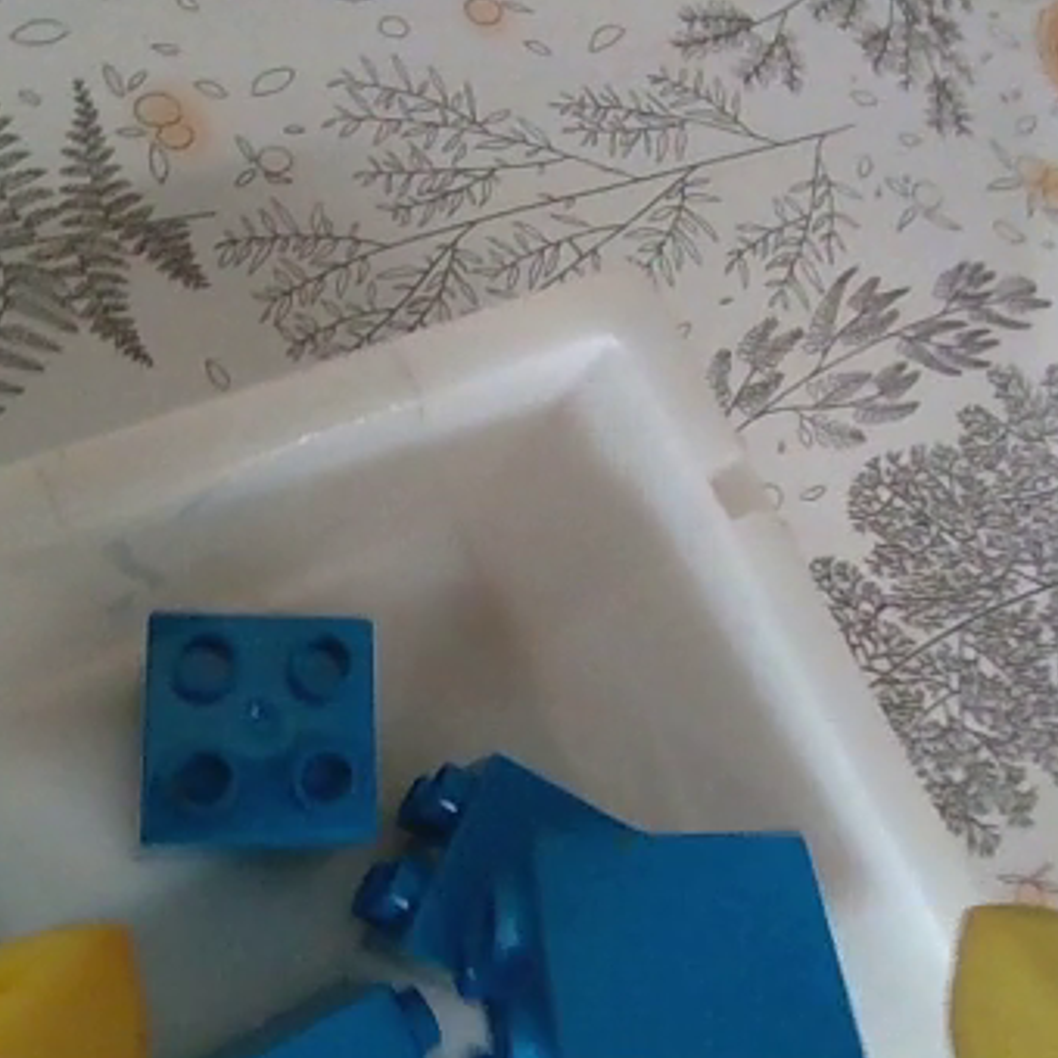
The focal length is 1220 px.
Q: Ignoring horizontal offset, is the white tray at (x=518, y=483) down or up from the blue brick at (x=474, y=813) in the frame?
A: Up
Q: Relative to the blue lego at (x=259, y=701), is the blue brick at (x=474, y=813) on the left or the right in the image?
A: Right
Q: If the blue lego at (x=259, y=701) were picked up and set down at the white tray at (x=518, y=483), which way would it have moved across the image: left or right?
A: Right
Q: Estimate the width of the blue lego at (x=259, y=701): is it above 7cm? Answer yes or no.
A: No
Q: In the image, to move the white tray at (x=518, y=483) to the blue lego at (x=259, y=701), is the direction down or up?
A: Down
